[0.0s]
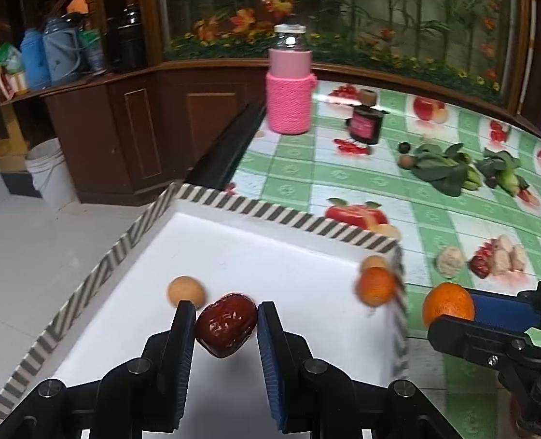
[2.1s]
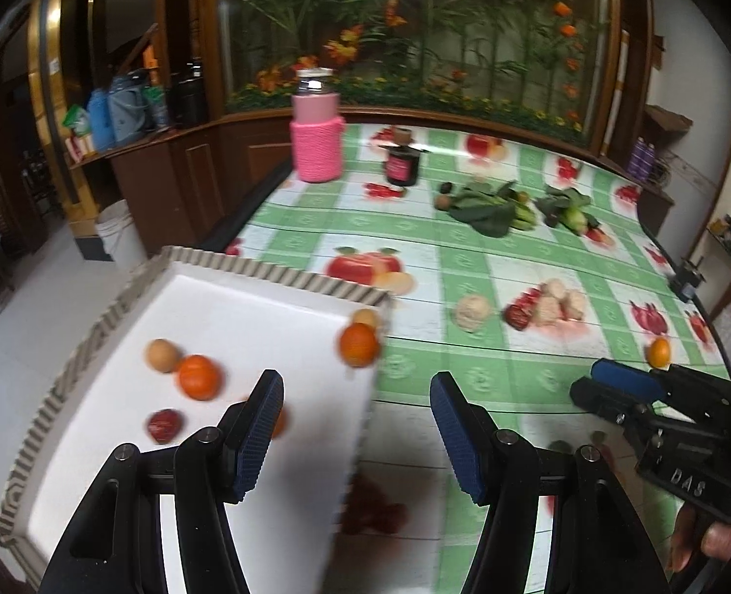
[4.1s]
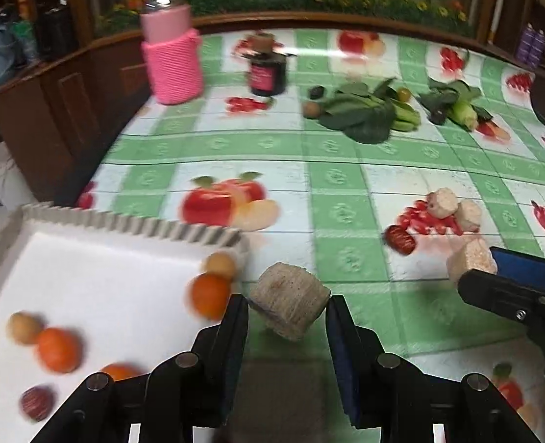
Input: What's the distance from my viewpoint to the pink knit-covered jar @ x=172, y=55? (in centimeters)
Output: About 35.0cm
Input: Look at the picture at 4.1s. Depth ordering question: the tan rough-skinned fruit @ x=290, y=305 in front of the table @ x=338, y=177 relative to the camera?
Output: Yep
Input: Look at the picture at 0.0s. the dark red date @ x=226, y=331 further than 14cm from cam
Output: Nope
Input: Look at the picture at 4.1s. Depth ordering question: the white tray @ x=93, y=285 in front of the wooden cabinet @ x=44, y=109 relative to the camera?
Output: Yep
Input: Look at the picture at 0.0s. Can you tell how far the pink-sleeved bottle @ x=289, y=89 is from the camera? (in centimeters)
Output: About 44.1cm
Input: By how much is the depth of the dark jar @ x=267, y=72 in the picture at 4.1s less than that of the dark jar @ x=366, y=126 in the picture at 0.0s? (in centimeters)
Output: 8.4cm
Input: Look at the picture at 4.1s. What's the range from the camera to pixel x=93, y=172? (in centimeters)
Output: About 30.4cm
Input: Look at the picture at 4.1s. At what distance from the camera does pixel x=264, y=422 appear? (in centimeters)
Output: About 15.0cm
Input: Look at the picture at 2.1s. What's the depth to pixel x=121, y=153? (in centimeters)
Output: About 96.6cm
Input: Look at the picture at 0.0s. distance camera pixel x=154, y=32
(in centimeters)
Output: About 108.5cm
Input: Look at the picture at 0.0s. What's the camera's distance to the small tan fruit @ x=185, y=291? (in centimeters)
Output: About 20.0cm
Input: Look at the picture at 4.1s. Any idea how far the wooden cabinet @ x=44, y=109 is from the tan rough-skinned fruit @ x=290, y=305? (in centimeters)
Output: About 145.5cm
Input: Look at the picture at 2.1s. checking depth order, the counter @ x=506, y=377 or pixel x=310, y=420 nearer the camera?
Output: Pixel x=310, y=420
